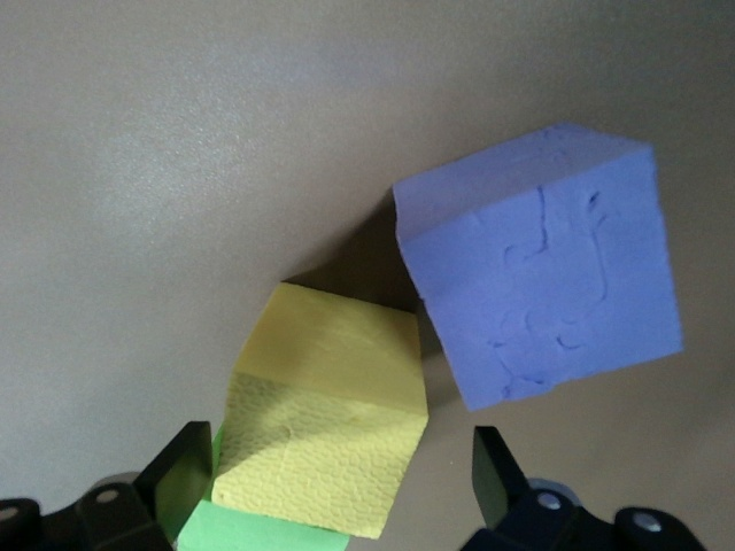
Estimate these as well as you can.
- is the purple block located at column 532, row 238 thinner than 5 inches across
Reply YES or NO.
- YES
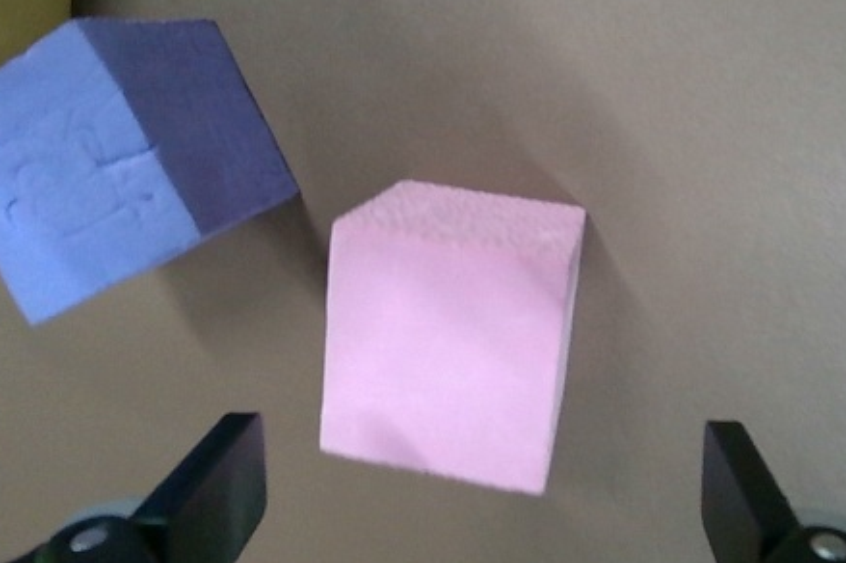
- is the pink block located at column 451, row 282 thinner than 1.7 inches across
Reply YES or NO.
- NO
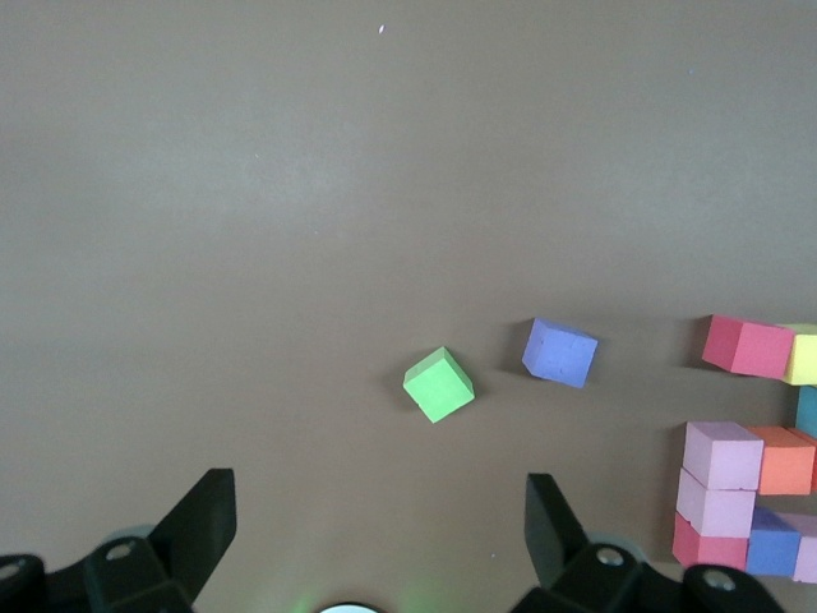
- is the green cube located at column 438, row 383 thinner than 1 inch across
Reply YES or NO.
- NO
